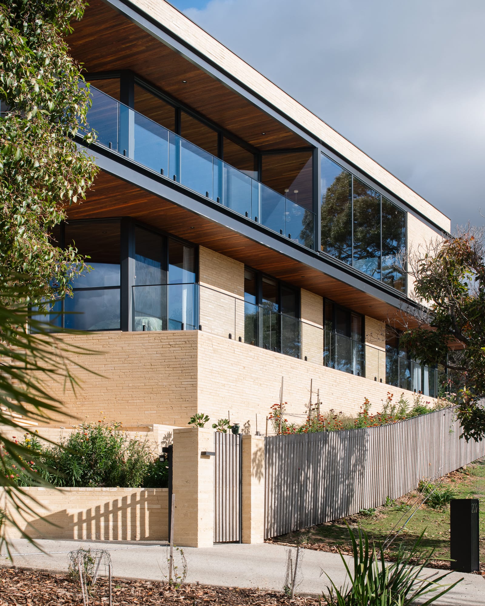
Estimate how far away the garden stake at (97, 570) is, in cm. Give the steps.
Opposite edges: (101, 552), (92, 585)
True span ≈ 34.9 cm
Span in pixels = √((101 − 92)² + (585 − 552)²) = 34 px
Focal length ≈ 690 px
Distance = focal length × true span / span in pixels = 690 × 34.9 / 34 = 708.3 cm
